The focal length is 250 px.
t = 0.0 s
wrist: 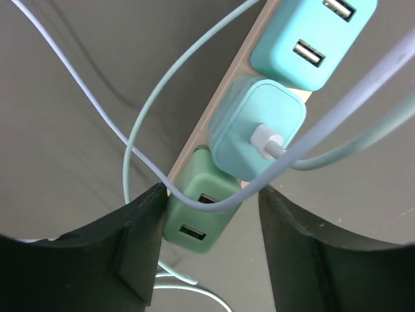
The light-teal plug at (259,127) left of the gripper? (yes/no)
no

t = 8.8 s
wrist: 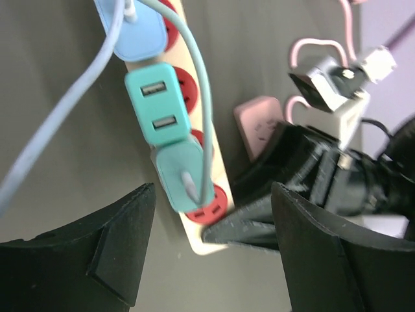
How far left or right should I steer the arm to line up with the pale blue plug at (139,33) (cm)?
left 3.5 cm

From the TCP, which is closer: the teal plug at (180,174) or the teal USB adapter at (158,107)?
the teal plug

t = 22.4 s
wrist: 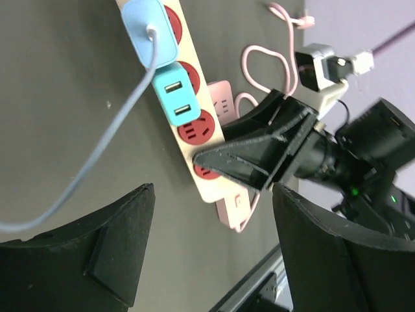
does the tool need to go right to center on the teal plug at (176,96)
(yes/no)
no

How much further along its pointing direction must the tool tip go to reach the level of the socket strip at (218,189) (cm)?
about 7.2 cm

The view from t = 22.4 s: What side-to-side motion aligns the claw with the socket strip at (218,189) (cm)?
right 0.7 cm

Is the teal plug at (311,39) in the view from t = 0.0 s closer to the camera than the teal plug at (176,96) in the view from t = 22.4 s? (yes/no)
yes

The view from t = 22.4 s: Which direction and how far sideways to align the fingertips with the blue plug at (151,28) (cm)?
left 3.8 cm

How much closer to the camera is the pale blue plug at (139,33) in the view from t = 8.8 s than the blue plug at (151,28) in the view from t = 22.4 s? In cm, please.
3.6 cm

